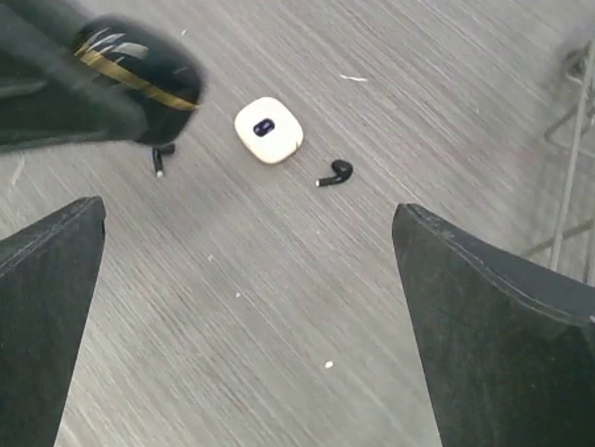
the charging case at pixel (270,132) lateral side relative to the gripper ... Right
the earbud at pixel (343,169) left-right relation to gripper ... Right
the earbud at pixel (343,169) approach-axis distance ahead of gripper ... 175 mm
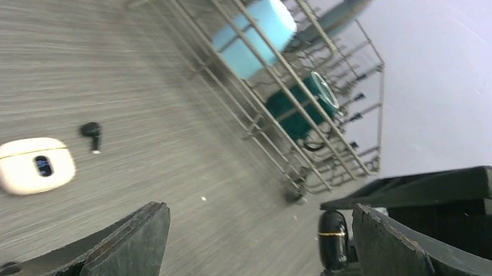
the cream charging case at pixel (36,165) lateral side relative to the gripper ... Left
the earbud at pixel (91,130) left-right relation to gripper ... Left
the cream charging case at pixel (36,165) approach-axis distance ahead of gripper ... 84 mm
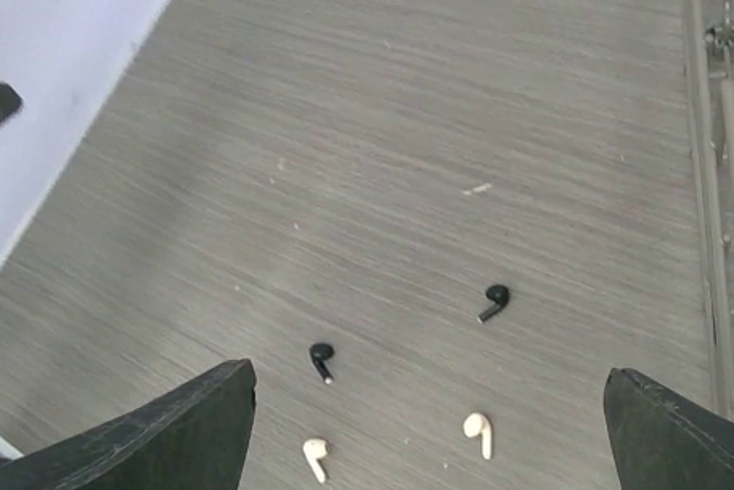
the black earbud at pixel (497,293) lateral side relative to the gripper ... Right
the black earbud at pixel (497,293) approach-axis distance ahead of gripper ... 221 mm
